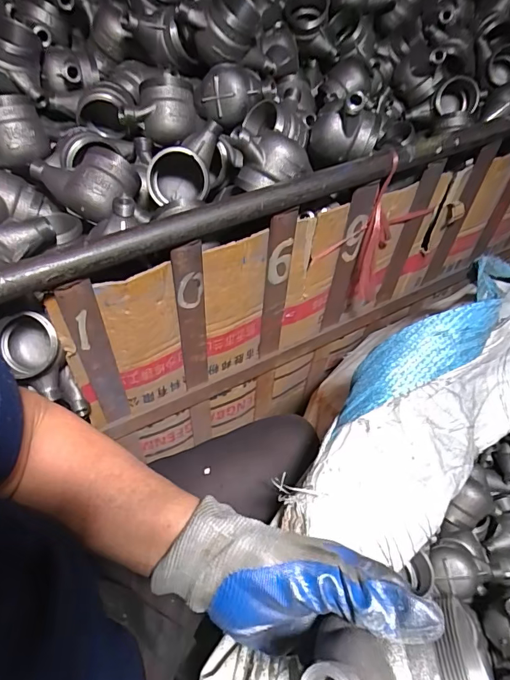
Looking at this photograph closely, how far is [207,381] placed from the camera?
0.721 meters

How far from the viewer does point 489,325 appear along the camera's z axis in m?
0.420

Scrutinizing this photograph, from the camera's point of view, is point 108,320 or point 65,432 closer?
point 65,432

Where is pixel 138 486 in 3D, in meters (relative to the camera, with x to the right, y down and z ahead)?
(-0.081, 0.102, 0.286)

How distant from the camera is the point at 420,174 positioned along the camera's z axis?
0.657m

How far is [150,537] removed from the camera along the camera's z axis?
270 millimetres

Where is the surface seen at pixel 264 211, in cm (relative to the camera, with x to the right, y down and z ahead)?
(1.0, -15.7, 52.1)

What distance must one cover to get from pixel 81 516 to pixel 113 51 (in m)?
0.729

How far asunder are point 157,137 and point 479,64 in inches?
26.71

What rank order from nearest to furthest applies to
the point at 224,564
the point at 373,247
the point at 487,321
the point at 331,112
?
the point at 224,564
the point at 487,321
the point at 331,112
the point at 373,247

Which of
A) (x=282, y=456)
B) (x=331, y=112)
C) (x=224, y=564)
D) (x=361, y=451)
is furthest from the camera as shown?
(x=331, y=112)

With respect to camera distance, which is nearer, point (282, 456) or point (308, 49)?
point (282, 456)

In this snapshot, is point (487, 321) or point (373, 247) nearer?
point (487, 321)

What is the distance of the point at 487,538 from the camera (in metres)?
0.812

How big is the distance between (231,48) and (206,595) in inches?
27.15

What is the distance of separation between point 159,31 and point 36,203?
31.7cm

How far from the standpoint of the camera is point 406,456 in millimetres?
501

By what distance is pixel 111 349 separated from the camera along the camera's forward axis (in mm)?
550

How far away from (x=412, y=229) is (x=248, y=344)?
1.126ft

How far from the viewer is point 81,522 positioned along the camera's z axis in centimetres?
27.8

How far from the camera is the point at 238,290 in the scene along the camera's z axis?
0.612 metres

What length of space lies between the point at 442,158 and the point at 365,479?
1.554ft

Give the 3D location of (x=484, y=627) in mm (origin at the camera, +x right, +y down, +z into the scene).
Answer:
(345, 434, 650)
